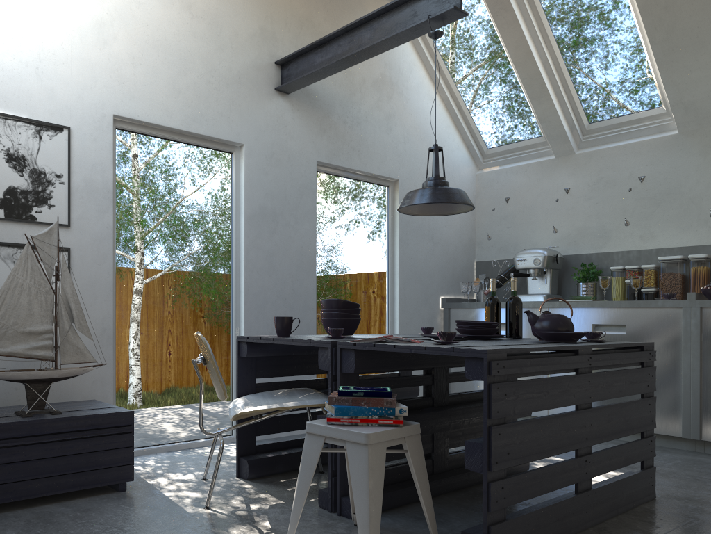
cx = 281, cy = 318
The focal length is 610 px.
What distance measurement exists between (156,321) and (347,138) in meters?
2.26

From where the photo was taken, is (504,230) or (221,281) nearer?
(221,281)

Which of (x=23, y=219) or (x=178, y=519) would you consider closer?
(x=178, y=519)

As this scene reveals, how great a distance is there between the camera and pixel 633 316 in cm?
446

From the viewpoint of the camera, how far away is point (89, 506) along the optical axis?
2.85 meters

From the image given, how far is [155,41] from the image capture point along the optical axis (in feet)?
12.8

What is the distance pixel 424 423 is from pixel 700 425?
2427 millimetres

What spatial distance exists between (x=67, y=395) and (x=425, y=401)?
2.04 metres

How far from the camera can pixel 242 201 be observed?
4.35 metres

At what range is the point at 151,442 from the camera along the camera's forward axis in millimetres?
3985

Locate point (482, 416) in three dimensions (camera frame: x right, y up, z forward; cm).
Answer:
(109, -53, 329)

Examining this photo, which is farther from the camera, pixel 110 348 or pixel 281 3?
pixel 281 3

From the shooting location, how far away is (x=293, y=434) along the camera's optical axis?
463 cm

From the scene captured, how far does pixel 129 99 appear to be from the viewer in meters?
3.79

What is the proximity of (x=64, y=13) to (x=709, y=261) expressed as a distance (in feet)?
15.5

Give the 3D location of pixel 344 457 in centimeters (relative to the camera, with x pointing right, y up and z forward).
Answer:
(29, -63, 278)

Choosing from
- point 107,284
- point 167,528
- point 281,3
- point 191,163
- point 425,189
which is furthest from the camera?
point 281,3

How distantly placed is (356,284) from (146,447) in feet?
7.37

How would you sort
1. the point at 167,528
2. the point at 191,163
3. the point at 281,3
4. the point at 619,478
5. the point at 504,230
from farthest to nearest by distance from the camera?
the point at 504,230
the point at 281,3
the point at 191,163
the point at 619,478
the point at 167,528

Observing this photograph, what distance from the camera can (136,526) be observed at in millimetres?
2597

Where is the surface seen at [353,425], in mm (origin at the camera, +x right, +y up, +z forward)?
(269, -399, 2286)

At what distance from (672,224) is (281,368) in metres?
3.43

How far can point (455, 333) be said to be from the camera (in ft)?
8.51
